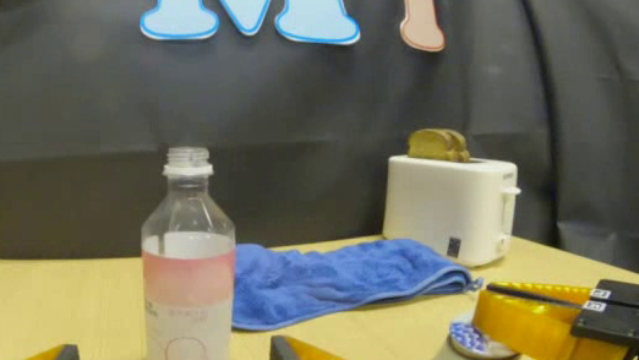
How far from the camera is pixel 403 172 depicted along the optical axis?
0.720 meters

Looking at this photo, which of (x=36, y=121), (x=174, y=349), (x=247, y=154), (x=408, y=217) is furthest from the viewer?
(x=408, y=217)

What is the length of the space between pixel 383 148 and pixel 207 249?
58.3 centimetres

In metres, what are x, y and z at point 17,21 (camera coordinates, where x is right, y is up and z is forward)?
(-0.404, 0.272, 0.392)

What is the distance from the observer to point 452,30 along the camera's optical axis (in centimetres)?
87.9

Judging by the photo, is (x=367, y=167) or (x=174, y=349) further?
(x=367, y=167)

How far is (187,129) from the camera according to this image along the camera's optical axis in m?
0.553

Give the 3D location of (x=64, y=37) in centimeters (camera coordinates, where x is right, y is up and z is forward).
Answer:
(-34.4, 24.1, 43.5)

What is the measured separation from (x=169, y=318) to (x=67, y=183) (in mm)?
372

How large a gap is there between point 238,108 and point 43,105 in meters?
0.296

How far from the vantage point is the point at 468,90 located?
0.919 metres

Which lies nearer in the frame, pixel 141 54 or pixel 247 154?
pixel 141 54

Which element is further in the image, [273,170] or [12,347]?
[273,170]

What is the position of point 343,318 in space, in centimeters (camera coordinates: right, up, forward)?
(3.8, -17.6, 42.8)

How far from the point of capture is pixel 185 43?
53.4 centimetres

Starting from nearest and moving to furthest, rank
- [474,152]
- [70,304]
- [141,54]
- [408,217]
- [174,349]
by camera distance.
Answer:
[174,349]
[70,304]
[141,54]
[408,217]
[474,152]

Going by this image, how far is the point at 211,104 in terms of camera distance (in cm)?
56.7

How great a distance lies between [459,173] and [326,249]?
0.900ft

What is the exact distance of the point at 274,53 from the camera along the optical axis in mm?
614

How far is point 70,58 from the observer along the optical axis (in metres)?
0.445

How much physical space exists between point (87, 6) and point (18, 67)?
0.149m

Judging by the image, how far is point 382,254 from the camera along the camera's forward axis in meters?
0.577

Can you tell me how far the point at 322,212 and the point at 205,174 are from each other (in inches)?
18.99
